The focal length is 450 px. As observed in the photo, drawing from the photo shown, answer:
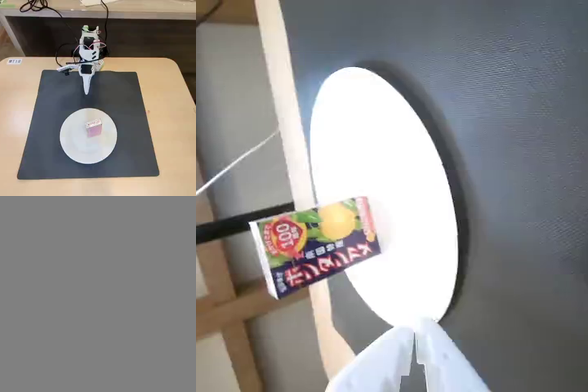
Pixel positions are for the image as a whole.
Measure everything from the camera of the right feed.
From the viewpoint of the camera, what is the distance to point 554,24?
0.126 meters

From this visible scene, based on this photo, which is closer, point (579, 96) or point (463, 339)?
point (579, 96)

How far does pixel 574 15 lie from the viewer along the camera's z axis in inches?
4.65

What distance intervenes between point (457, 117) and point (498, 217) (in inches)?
1.72

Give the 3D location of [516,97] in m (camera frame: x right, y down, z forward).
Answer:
(0.044, -0.035, 0.150)

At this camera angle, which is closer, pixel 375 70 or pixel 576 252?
pixel 576 252

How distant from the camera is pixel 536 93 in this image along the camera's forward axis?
14.2 centimetres

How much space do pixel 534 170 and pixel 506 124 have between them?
0.020m

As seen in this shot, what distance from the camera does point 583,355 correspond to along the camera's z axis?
156mm

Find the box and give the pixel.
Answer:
(317,246)

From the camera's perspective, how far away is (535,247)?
0.540 feet

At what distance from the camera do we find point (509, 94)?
152 mm

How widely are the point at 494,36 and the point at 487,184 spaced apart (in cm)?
6.0

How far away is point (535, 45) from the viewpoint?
0.443 ft

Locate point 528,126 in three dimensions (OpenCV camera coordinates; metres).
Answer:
(0.048, -0.024, 0.150)

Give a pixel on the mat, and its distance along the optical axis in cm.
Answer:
(533, 162), 15.3 cm

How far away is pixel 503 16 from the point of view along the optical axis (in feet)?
0.463

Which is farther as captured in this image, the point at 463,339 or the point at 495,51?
the point at 463,339

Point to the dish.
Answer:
[378, 139]
